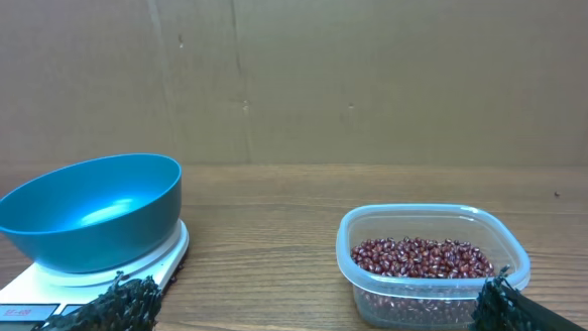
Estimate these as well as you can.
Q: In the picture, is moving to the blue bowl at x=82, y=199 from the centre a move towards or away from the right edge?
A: away from
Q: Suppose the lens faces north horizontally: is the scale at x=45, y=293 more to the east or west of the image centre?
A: west
